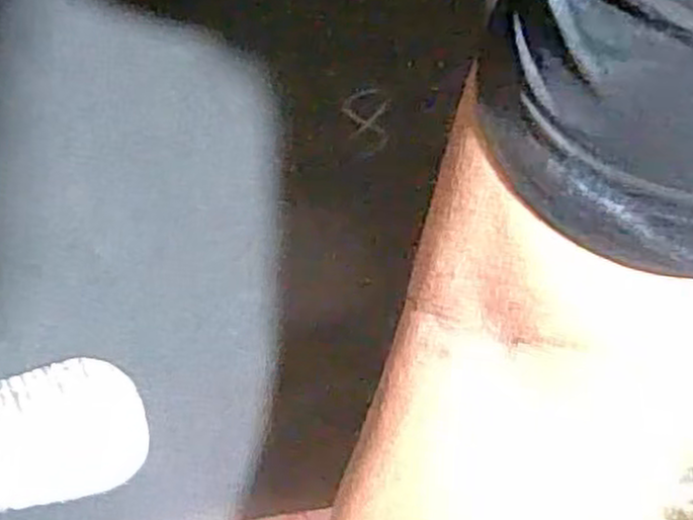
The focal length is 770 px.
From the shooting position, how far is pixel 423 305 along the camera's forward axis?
24.7 cm

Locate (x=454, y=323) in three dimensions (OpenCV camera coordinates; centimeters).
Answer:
(2.9, 1.8, 23.9)

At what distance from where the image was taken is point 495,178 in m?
0.218

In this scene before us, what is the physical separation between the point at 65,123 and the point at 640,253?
33.5 centimetres

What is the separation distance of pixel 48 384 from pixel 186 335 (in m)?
0.078

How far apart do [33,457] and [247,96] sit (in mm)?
238

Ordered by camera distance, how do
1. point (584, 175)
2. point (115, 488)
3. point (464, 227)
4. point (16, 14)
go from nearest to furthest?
point (584, 175) → point (464, 227) → point (115, 488) → point (16, 14)

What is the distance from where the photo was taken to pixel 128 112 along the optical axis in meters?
0.442

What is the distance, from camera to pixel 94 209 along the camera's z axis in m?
0.420

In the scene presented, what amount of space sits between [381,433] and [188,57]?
29.0cm

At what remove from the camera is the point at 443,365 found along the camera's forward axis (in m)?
0.240

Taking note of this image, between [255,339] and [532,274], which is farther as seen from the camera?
[255,339]

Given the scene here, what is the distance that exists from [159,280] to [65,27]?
0.564 ft

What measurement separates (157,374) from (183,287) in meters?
0.051

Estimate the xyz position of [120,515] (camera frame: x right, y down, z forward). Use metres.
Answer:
(-0.113, 0.128, 0.372)

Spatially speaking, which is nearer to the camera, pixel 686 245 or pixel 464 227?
pixel 686 245

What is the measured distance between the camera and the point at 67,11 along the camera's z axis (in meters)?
0.449

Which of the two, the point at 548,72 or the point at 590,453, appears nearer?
the point at 548,72

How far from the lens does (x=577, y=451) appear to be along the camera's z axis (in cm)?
23.0

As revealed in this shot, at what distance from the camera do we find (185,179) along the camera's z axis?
436 mm

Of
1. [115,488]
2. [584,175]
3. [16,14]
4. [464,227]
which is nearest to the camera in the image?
[584,175]

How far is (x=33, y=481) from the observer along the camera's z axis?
14.49 inches

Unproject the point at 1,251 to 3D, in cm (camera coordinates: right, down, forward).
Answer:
(-19.1, -0.5, 39.7)
